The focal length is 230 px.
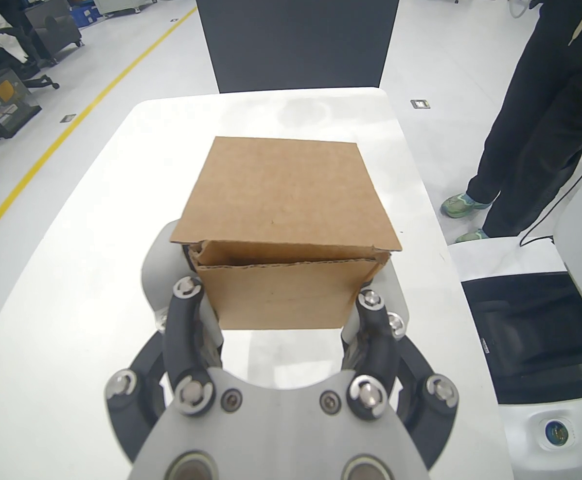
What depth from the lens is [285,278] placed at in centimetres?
9.3

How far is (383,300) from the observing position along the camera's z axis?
0.087m

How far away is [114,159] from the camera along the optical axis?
1.405 feet

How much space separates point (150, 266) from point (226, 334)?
0.190 metres

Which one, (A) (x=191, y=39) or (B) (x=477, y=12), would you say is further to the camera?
(B) (x=477, y=12)

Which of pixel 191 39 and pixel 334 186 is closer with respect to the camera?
pixel 334 186

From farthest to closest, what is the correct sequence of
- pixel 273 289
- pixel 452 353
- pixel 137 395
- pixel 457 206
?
pixel 457 206
pixel 452 353
pixel 273 289
pixel 137 395

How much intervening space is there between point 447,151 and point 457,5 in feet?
14.039

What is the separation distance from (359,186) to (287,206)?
0.117ft

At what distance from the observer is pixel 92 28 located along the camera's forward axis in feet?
12.508

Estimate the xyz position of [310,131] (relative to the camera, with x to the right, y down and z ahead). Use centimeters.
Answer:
(3.8, -20.7, 44.2)

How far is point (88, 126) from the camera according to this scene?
1766mm

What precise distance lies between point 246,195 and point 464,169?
1667 mm

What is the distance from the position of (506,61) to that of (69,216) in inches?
144.52

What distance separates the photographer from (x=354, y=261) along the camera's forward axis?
86 mm

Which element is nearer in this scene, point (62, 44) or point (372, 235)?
point (372, 235)

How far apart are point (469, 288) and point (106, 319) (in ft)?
2.668

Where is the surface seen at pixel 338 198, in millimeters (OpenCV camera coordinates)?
(20, -17, 97)

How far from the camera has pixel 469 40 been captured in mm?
2543

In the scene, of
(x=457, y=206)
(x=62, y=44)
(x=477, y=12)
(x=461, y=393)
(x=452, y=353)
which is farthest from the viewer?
(x=477, y=12)

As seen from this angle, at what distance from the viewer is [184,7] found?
402.3 cm

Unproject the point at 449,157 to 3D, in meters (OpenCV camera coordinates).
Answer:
(0.962, -0.499, 1.410)

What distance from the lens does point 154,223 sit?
1.105 ft
